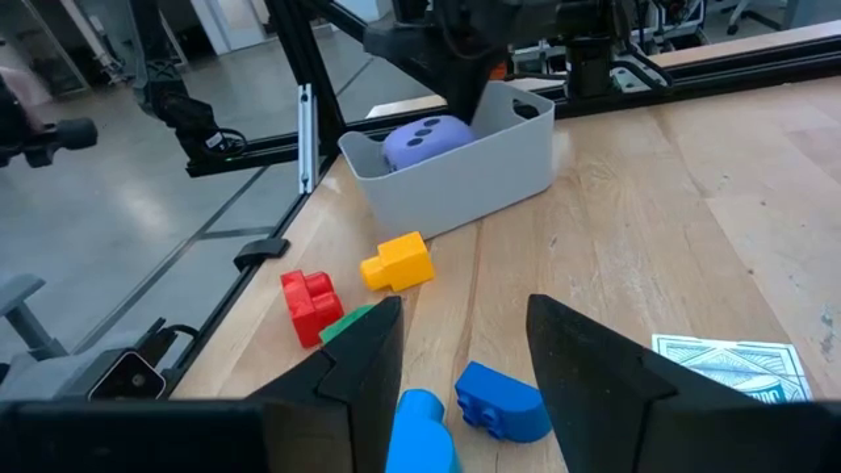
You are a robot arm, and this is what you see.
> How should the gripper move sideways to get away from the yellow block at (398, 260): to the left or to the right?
right
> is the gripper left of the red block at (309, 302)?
Nope
